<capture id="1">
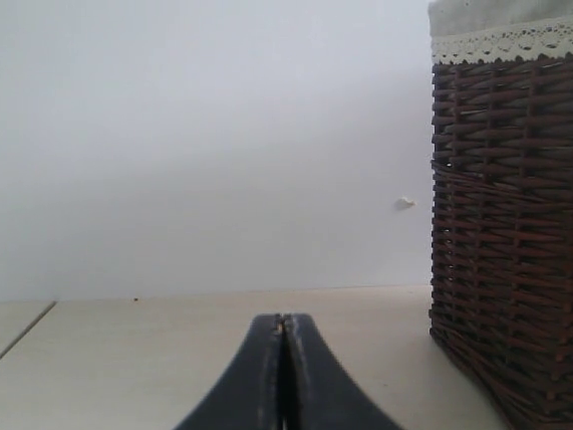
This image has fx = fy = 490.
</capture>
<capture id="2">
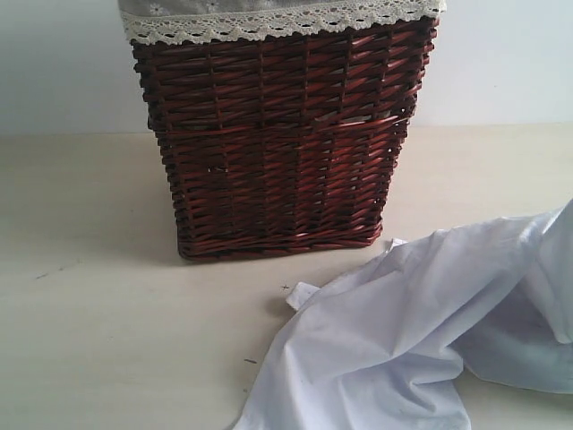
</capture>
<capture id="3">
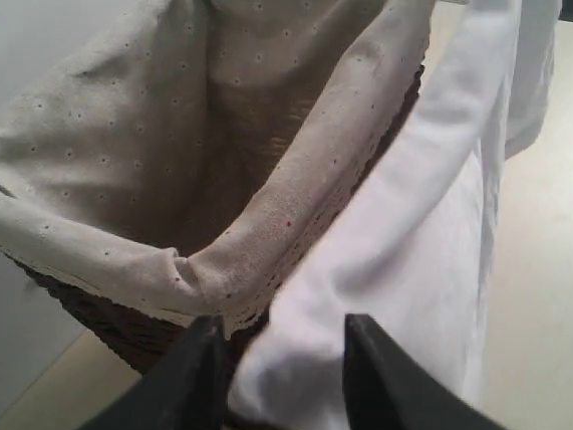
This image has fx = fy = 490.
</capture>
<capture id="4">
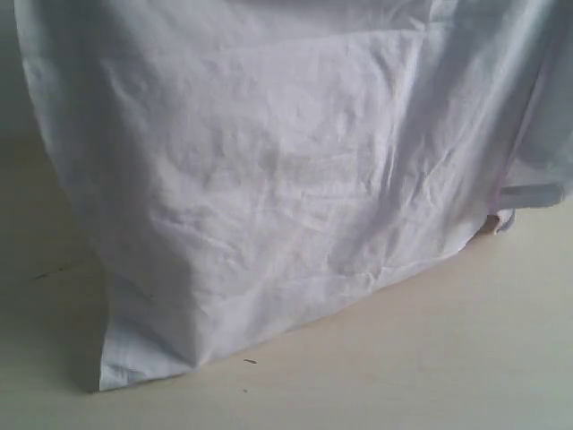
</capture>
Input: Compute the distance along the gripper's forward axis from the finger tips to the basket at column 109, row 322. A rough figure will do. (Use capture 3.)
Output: 22 cm
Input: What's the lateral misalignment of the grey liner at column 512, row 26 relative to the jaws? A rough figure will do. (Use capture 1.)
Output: Right: 16 cm
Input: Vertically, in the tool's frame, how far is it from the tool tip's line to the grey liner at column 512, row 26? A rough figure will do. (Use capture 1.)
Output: Up: 8 cm
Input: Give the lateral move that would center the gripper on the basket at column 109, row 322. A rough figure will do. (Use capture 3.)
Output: Left: 13 cm
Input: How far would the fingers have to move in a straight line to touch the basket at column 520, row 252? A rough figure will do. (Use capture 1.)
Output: 32 cm
